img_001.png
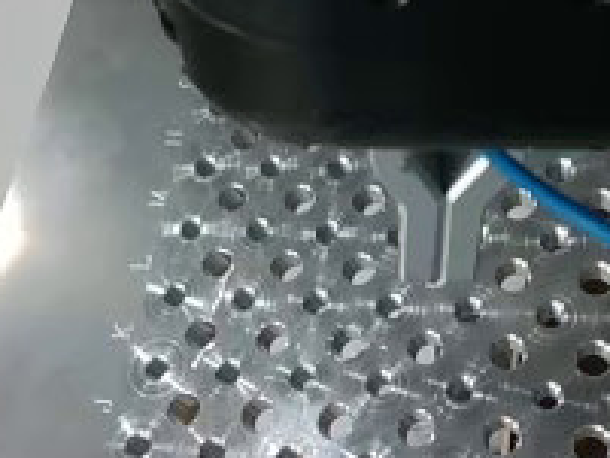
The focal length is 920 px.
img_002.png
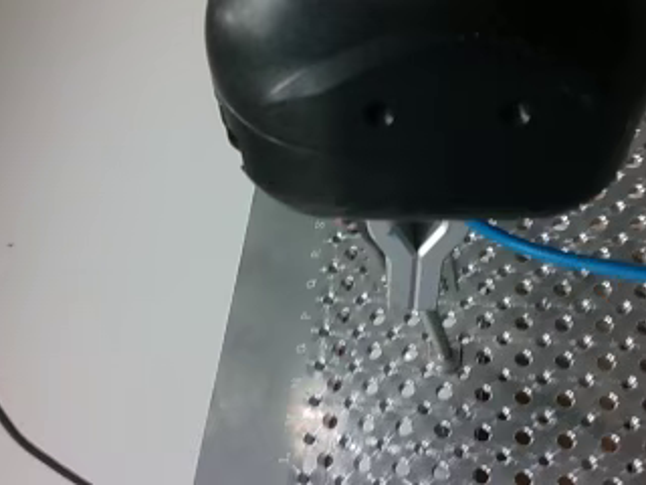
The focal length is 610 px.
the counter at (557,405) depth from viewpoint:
301 millimeters
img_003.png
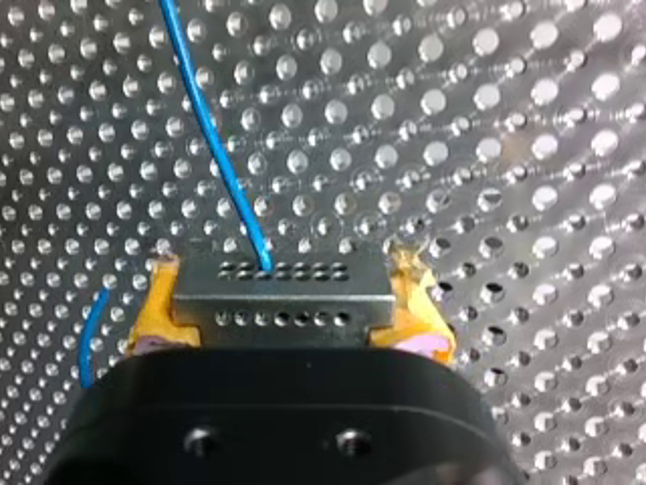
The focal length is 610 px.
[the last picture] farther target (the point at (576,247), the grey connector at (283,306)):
the point at (576,247)
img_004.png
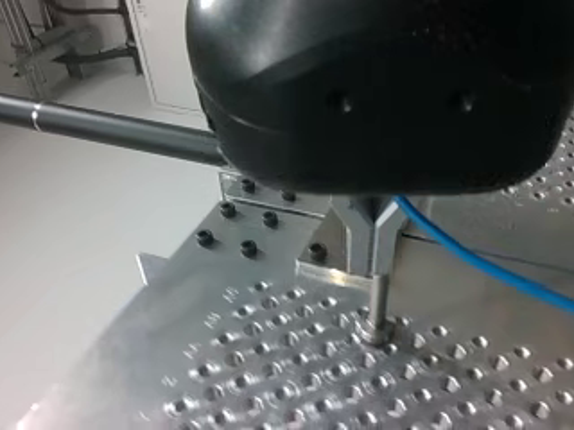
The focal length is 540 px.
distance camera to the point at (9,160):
1795 millimeters
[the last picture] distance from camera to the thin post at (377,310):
259 millimeters
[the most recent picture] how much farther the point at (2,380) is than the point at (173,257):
828 millimeters
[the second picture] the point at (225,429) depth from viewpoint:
346 millimeters
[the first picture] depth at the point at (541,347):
220 millimeters
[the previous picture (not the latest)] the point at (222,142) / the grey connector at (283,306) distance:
178 millimeters
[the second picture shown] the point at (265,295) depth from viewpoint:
377 millimeters
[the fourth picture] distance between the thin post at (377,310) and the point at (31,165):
1728 millimeters
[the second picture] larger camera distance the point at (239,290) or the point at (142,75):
the point at (142,75)
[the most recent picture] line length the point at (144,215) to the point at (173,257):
1246 millimeters
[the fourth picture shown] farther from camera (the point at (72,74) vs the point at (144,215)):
the point at (72,74)
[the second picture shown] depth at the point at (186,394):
372 millimeters
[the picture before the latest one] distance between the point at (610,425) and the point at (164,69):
249 millimeters
